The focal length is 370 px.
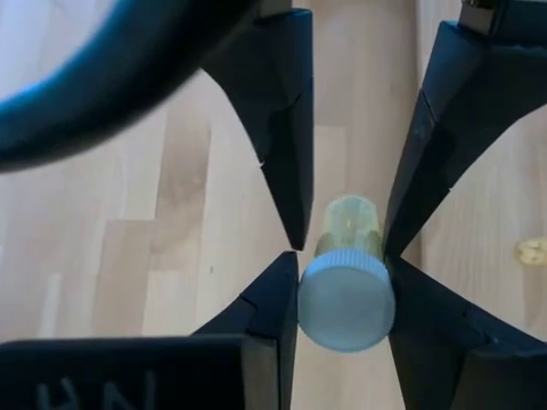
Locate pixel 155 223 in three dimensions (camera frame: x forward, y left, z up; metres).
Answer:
(0.356, 0.110, -0.018)

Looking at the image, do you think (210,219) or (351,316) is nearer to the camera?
(351,316)

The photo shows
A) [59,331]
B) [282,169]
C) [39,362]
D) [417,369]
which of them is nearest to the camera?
[39,362]

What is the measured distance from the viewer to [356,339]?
8.9 cm

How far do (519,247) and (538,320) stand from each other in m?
0.063

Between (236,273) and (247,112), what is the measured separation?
0.877ft

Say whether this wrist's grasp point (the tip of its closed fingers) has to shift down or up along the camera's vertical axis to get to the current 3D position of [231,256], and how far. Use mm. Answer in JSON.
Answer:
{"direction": "down", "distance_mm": 29}

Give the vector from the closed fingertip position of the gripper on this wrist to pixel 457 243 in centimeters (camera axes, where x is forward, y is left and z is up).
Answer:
(19.7, -14.0, -1.3)

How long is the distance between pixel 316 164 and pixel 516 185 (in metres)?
0.186

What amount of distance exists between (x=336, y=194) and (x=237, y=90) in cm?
27.5

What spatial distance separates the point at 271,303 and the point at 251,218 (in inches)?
11.18

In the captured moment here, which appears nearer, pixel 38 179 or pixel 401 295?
pixel 401 295

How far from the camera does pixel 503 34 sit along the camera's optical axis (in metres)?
0.062

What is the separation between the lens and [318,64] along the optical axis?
1.260 ft

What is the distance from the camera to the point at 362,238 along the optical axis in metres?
0.111

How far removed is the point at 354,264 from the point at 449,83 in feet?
0.149

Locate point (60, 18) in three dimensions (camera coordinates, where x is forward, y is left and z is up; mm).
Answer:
(392, 214, 189)

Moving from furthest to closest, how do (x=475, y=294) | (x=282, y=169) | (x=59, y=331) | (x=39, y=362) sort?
(x=59, y=331) → (x=475, y=294) → (x=282, y=169) → (x=39, y=362)

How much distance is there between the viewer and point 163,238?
13.93 inches

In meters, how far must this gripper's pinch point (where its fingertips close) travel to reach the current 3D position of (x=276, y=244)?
0.244

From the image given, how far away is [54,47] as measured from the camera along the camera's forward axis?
0.386m

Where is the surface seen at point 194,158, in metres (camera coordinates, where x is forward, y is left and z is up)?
(0.367, 0.076, 0.045)

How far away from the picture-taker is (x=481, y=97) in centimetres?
7.3

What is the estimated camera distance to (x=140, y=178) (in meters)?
0.364

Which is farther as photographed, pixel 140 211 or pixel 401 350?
pixel 140 211

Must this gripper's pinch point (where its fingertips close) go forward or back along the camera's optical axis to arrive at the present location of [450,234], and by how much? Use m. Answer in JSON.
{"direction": "forward", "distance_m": 0.199}

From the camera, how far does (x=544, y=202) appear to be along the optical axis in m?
0.314
